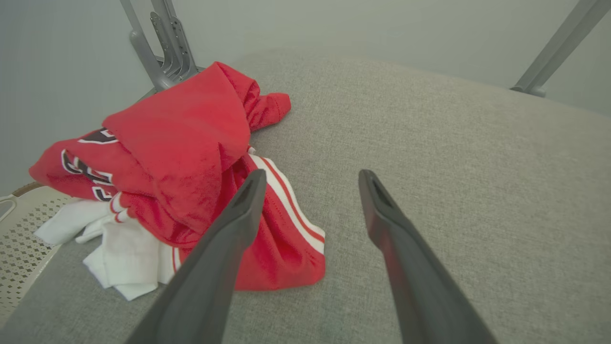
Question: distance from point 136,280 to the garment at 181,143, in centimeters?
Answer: 8.8 centimetres

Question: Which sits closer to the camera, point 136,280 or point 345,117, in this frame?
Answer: Point 136,280

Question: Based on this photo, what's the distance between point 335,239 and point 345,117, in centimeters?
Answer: 13.2 centimetres

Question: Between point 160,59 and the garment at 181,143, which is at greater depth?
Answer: Point 160,59

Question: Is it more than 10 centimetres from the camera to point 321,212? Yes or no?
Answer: Yes

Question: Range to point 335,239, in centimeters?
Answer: 16.7 centimetres

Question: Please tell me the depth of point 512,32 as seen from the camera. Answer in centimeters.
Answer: 47.8 centimetres

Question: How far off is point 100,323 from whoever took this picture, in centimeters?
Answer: 13.9 centimetres

